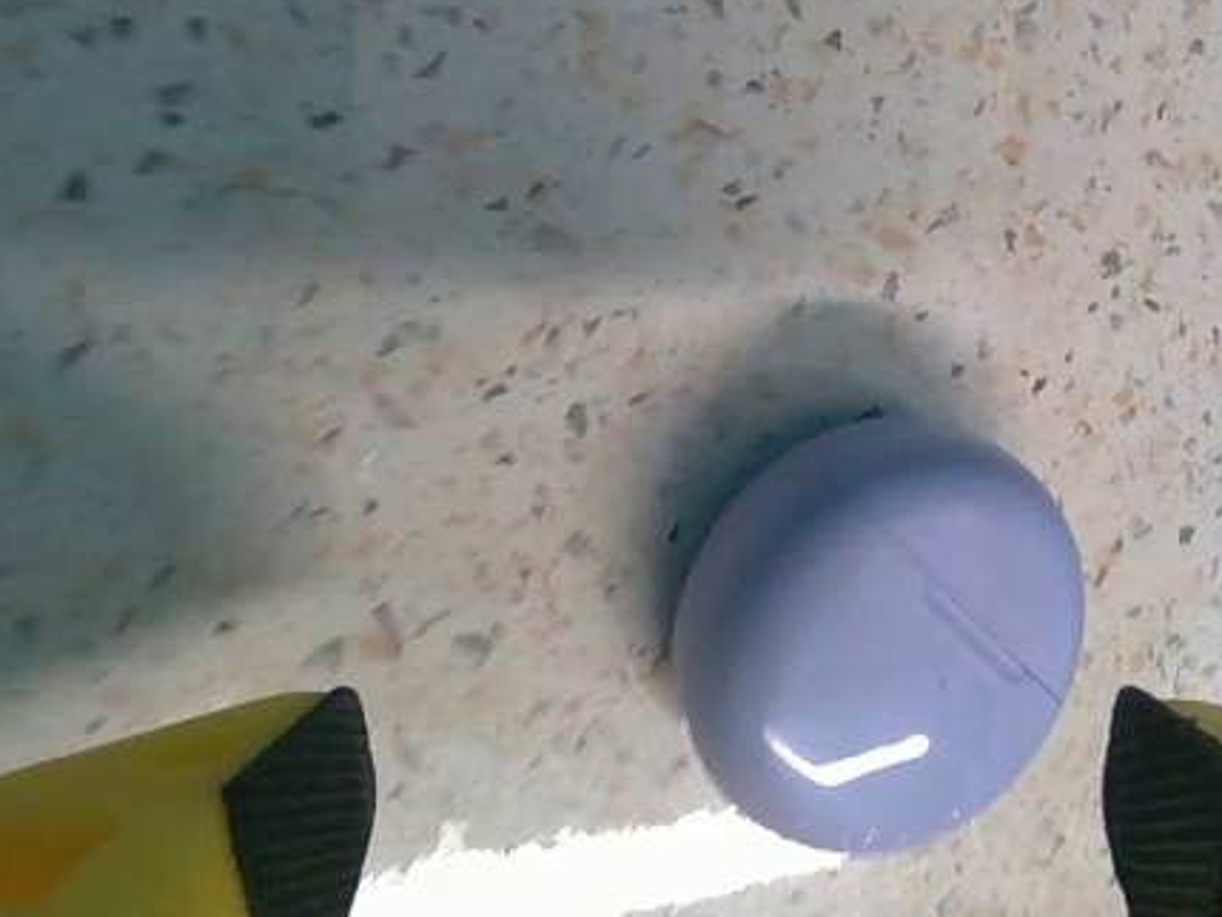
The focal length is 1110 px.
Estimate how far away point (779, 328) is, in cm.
12.4
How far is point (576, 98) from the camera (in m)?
0.109
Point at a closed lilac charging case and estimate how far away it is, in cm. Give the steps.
Position in the image: (878, 605)
Edge pixels: (755, 817), (1000, 450)
Apparent size = √((1000 − 755)² + (817 − 450)²) = 441 px
Real size ≈ 4.7 cm
Depth = focal length × real size ÷ apparent size = 1110 × 4.7 ÷ 441 = 11.8 cm
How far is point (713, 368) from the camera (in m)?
0.122
